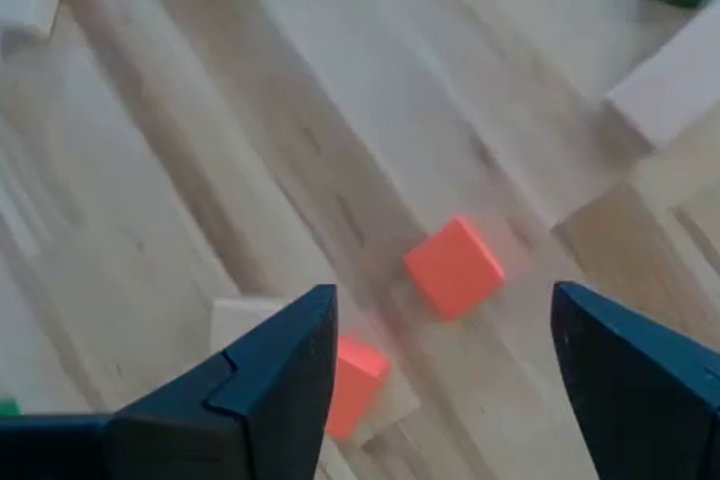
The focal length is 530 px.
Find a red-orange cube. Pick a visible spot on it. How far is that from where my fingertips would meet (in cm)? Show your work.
Where the fingertips would meet: at (452, 303), depth ≈ 10.9 cm
Red-orange cube: at (453, 266), depth ≈ 20.3 cm
Forward = object depth - fingertip depth = 20.3 - 10.9 = 9.4 cm
Right of the fingertips ≈ 0.9 cm
Down from the fingertips ≈ 0.2 cm
Distance = √(forward² + right² + down²) = √(9.4² + 0.9² + 0.2²) = 9.4 cm
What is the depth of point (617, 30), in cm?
22.6
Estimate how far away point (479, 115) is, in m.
0.235
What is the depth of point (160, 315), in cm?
25.6
